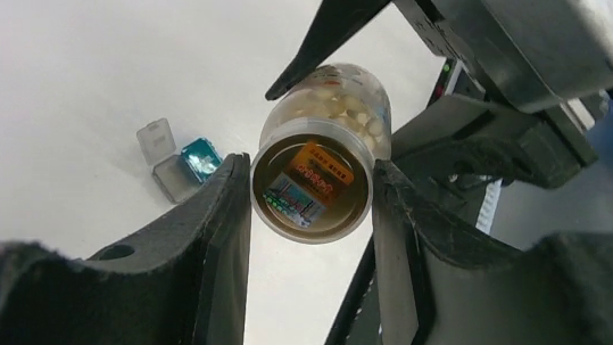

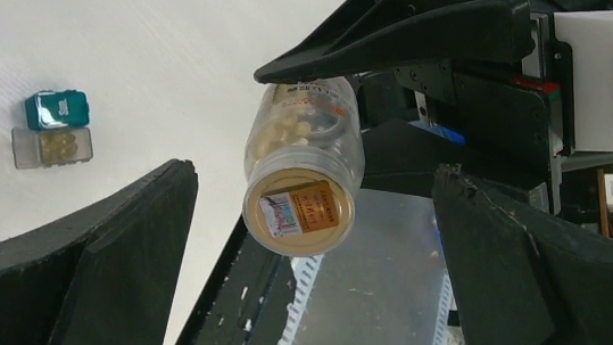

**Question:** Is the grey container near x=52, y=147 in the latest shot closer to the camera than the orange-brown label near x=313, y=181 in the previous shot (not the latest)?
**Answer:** No.

